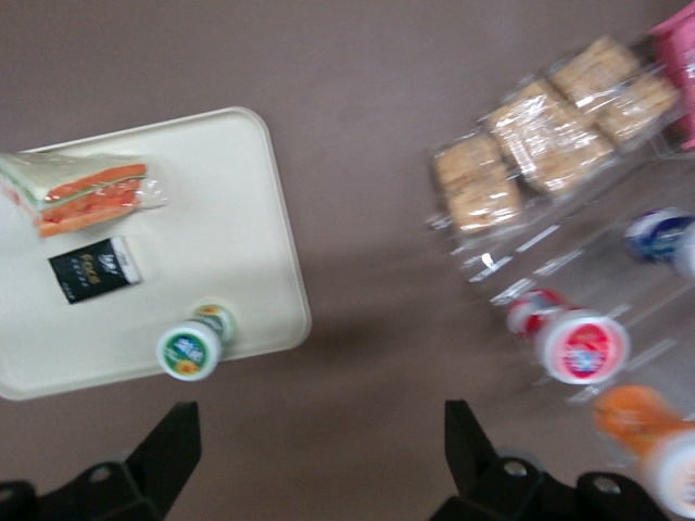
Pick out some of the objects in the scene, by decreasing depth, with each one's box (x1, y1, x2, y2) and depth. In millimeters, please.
white plastic tray: [0, 107, 311, 399]; 456 mm
black and white packet: [49, 237, 142, 304]; 433 mm
wrapped crackers: [483, 79, 612, 193]; 409 mm
wrapped crackers: [432, 131, 521, 234]; 408 mm
wrapped crackers: [548, 37, 679, 145]; 402 mm
green bottle with white cap: [156, 304, 237, 381]; 393 mm
wrapped sandwich: [0, 153, 148, 237]; 360 mm
blue bottle with white cap: [624, 207, 695, 280]; 344 mm
red bottle with white cap: [507, 289, 630, 384]; 305 mm
orange bottle with white cap: [594, 385, 695, 519]; 304 mm

